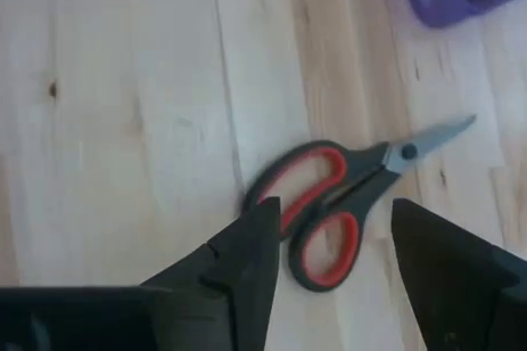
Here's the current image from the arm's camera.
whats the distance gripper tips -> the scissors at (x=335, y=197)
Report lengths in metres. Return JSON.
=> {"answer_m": 0.099}
